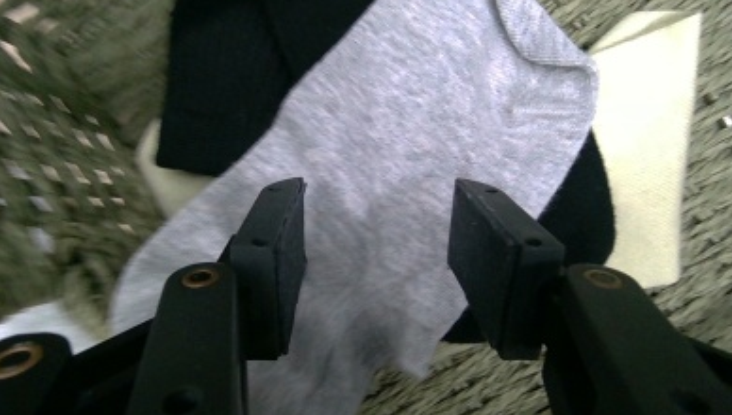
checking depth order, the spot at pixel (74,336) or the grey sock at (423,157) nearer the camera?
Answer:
the spot at pixel (74,336)
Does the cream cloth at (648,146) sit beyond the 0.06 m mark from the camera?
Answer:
yes
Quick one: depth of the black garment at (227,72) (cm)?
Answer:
roughly 12.0 cm
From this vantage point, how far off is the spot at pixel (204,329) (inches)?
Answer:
roughly 2.3 in
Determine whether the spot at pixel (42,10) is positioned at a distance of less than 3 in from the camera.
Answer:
no
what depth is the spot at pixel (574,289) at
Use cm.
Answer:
roughly 6.8 cm
